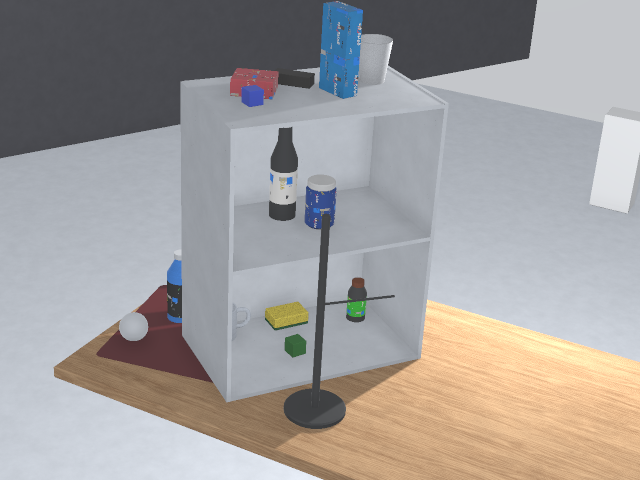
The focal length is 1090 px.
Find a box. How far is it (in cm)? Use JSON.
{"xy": [254, 78], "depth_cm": 221.0}
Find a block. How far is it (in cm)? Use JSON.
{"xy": [252, 96], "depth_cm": 215.6}
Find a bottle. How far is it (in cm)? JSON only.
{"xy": [356, 308], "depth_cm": 261.7}
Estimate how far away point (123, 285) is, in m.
4.594
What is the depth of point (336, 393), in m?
2.380
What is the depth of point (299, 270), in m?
2.627
